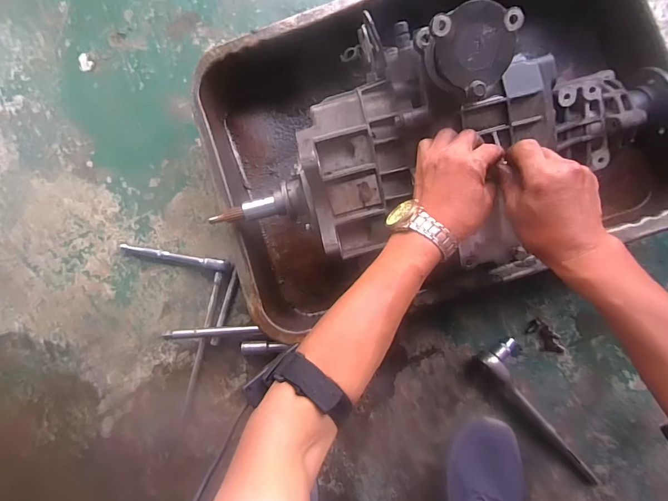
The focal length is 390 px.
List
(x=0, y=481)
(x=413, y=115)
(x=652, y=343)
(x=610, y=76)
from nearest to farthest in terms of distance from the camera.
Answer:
1. (x=652, y=343)
2. (x=413, y=115)
3. (x=610, y=76)
4. (x=0, y=481)

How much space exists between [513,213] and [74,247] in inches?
27.05

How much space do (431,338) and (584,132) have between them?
13.53 inches

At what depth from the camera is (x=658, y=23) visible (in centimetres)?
48.5

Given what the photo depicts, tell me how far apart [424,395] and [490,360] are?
11.4 cm

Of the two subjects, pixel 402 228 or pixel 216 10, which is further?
pixel 216 10

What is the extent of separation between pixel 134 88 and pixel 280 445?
66.1 cm

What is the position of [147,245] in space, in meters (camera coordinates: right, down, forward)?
(-0.316, -0.009, 0.656)

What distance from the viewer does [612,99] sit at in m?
0.456

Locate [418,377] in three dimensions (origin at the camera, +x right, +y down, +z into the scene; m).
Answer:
(0.131, 0.198, 0.601)

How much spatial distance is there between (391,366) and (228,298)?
28.2 cm

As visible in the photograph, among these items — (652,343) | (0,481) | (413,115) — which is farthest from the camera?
(0,481)

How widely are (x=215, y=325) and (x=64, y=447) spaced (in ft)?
1.088

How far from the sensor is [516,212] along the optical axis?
36.8 centimetres

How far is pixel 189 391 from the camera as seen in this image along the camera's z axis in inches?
24.67

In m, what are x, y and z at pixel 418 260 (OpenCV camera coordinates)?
(0.079, 0.009, 0.358)

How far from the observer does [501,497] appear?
529mm

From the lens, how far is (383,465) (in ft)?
1.973

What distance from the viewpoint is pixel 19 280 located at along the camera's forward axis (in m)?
0.672

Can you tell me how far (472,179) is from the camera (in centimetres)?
36.3

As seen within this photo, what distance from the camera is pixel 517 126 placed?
0.439 meters

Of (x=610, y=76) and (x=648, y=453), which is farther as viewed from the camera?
(x=648, y=453)
